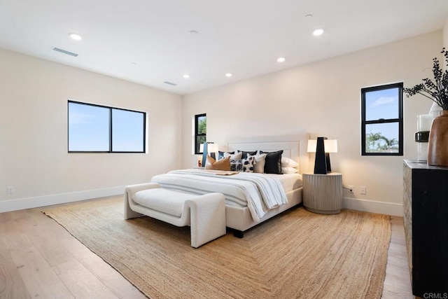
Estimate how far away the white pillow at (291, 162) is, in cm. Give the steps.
Edges: (281, 163), (298, 164)
Actual size: about 33.2 cm
Size in the image = sqrt((298 - 281)^2 + (164 - 163)^2) = 17 px
Focal length: about 210 px
Distance = focal length * actual size / size in the image = 210 * 33.2 / 17 = 410.1 cm
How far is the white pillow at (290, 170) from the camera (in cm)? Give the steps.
Edges: (281, 170), (298, 170)
Actual size: about 31.3 cm
Size in the image = 298 - 281 = 17 px
Distance = focal length * actual size / size in the image = 210 * 31.3 / 17 = 386.6 cm
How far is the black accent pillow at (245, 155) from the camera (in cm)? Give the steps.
Edges: (238, 151), (257, 151)
Actual size: about 40.0 cm
Size in the image = 257 - 238 = 19 px
Distance = focal length * actual size / size in the image = 210 * 40.0 / 19 = 442.1 cm
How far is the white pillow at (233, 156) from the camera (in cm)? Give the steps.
Edges: (223, 156), (241, 156)
Actual size: about 38.0 cm
Size in the image = 241 - 223 = 18 px
Distance = focal length * actual size / size in the image = 210 * 38.0 / 18 = 443.3 cm
